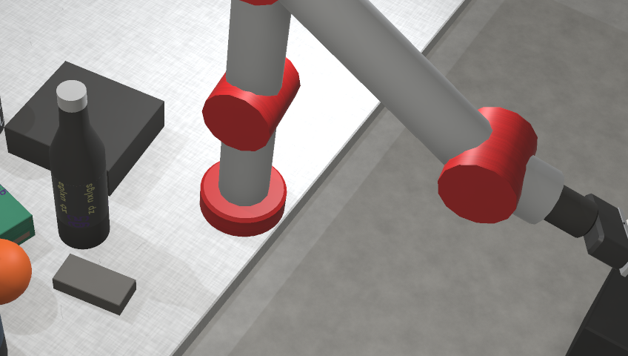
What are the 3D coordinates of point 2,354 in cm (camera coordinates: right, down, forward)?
(-32.6, 18.4, 109.0)

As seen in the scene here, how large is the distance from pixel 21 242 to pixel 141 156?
0.633ft

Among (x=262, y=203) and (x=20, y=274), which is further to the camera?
(x=262, y=203)

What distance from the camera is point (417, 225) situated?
2.50 meters

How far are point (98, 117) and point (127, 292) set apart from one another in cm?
24.7

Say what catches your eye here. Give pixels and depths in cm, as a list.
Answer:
- bottle [78,172]: 111.3 cm
- block [94,284]: 116.2 cm

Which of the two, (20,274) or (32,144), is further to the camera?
(32,144)

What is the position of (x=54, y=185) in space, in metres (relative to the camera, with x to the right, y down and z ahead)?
(-0.286, 0.008, 1.147)

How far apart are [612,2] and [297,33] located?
191.0cm

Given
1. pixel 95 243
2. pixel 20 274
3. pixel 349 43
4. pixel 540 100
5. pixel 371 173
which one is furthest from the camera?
pixel 540 100

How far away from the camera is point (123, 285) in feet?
3.82

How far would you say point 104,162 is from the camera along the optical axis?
1137 millimetres

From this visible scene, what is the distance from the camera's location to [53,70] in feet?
4.59

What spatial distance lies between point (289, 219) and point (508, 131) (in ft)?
1.21

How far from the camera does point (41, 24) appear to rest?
1.46 meters

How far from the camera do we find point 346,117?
55.24 inches

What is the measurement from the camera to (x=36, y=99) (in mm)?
1297

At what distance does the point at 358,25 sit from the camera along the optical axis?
38.54 inches
